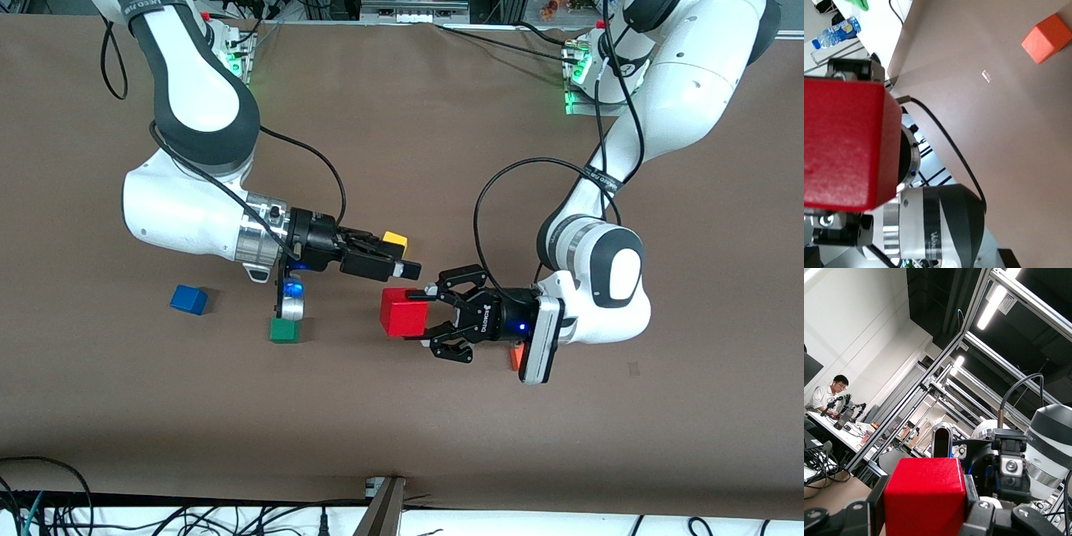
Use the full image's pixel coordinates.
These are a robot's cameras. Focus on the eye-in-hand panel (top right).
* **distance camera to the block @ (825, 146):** 12.9 centimeters
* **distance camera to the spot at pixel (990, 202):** 115.6 centimeters
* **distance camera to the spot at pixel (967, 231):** 38.1 centimeters
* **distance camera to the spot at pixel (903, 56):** 107.3 centimeters
